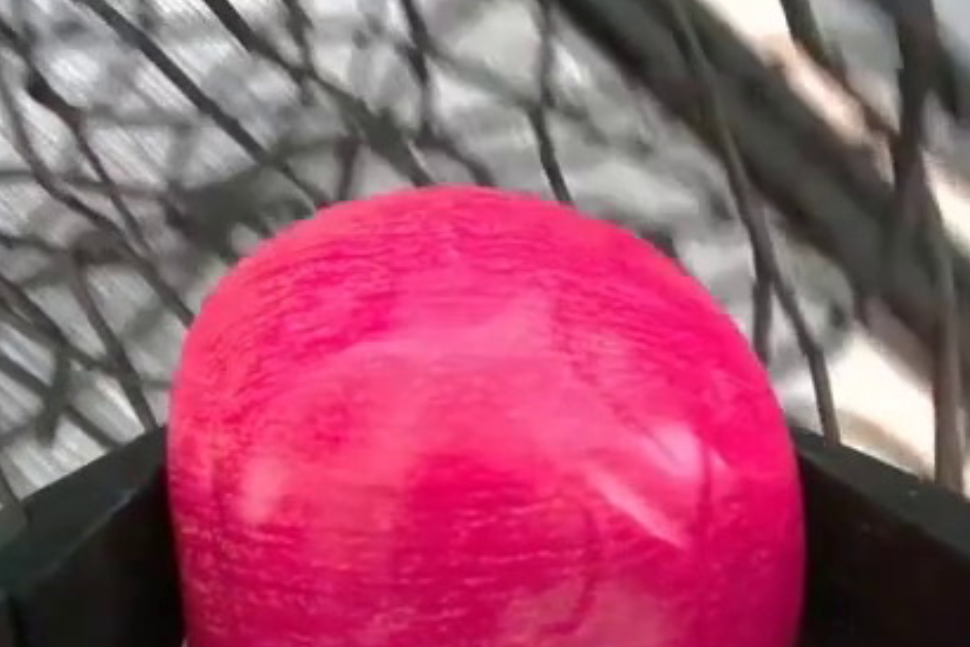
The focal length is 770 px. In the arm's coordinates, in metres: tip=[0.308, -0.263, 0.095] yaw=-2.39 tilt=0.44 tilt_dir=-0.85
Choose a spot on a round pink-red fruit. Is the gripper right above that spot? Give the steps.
Round pink-red fruit: at (487, 468)
Where the gripper would land: (468, 437)
Gap right in the picture ≈ -0.003 m
Gap up in the picture ≈ 0.001 m
Picture right, in the arm's axes = (cos(yaw), sin(yaw)) = (cos(-2.39), sin(-2.39)) = (-0.731, -0.683)
Picture up, in the arm's axes = (-sin(yaw), cos(yaw)) = (0.683, -0.731)
Move = gap right × picture right + gap up × picture up = -0.003 × (-0.731, -0.683) + 0.001 × (0.683, -0.731) = (0.003, 0.001) m
Target = tip + move = (0.308, -0.263) + (0.003, 0.001) = (0.311, -0.262) m
Length of the move = √(0.003² + 0.001²) = 0.003 m
Lined up (within 0.02 m)? 0.003 < 0.02, so yes
